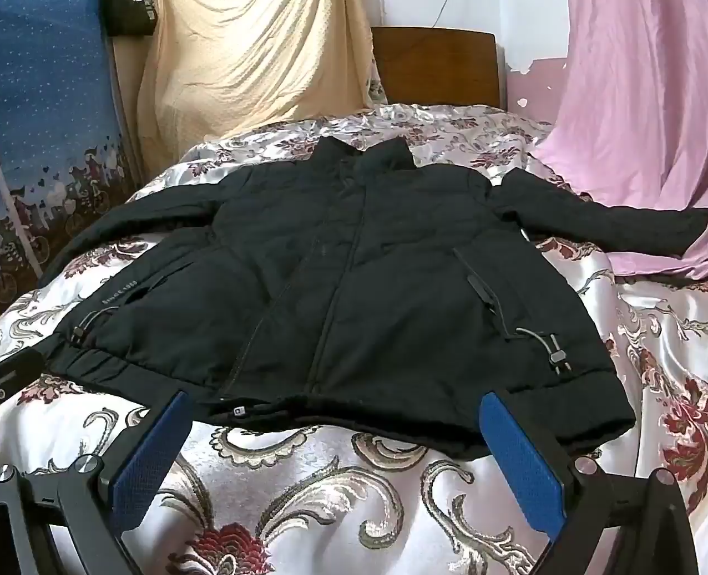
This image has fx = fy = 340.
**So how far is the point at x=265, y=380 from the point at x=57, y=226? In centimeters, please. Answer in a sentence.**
The Euclidean distance from the point at x=265, y=380 to the point at x=57, y=226 measures 107.9 cm.

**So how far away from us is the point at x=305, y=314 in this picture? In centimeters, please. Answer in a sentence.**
From the look of it, the point at x=305, y=314 is 27.7 cm from the camera.

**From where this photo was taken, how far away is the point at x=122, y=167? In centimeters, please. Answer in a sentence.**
From where the picture was taken, the point at x=122, y=167 is about 114.2 cm away.

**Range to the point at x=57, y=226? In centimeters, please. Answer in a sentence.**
From the viewpoint of this photo, the point at x=57, y=226 is 78.0 cm away.

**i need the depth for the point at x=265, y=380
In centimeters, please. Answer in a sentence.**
Measured from the camera, the point at x=265, y=380 is 21.7 cm away.

